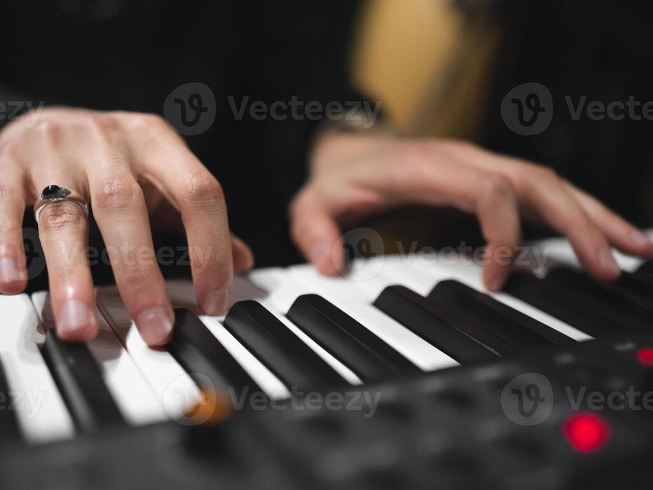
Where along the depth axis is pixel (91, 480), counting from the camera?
About 20.8 centimetres from the camera.
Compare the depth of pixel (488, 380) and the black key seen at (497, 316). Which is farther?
The black key seen at (497, 316) sits farther back.
